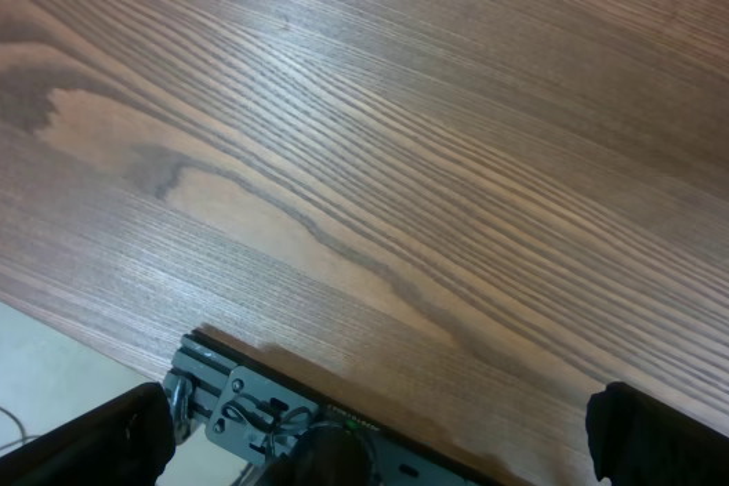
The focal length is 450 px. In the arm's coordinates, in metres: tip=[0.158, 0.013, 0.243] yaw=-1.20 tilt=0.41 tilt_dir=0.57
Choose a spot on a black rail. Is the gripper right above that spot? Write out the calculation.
Black rail: at (417, 449)
Going straight down, the gripper lands at: (415, 274)
Gap right in the picture ≈ 0.004 m
Gap up in the picture ≈ -0.129 m
Picture right, in the arm's axes = (cos(yaw), sin(yaw)) = (cos(-1.20), sin(-1.20)) = (0.362, -0.932)
Picture up, in the arm's axes = (-sin(yaw), cos(yaw)) = (0.932, 0.362)
Move = gap right × picture right + gap up × picture up = 0.004 × (0.362, -0.932) + (-0.129) × (0.932, 0.362) = (-0.119, -0.050) m
Target = tip + move = (0.158, 0.013) + (-0.119, -0.050) = (0.039, -0.037) m
Distance to move = √((-0.119)² + (-0.050)²) = 0.129 m
Lined up (within 0.02 m)? 0.129 ≥ 0.02, so no
